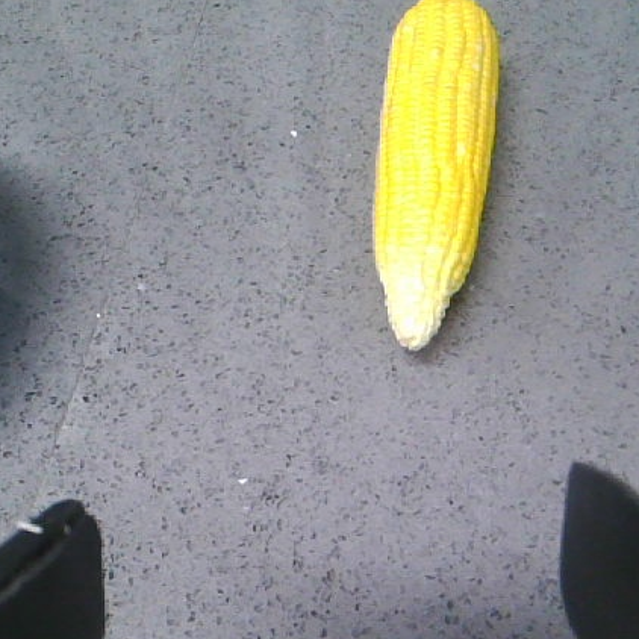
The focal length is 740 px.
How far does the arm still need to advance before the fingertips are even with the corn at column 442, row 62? ~25.0 centimetres.
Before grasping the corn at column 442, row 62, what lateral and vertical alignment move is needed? Right: 4.7 centimetres / up: 7.1 centimetres.
